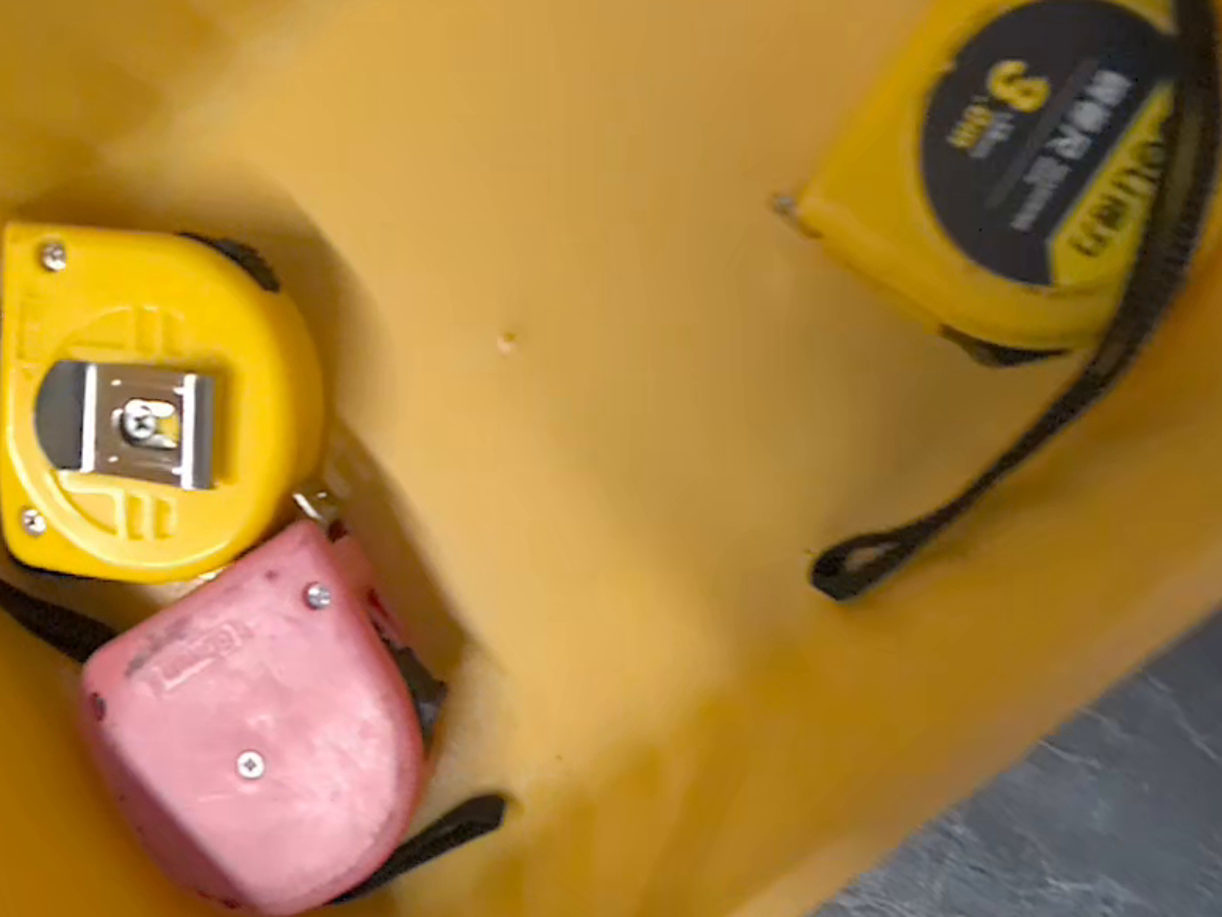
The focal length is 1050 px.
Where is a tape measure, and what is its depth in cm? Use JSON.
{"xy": [1033, 174], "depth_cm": 16.0}
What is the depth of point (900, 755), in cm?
13.8
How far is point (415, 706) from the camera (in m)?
0.190
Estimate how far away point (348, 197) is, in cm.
20.0
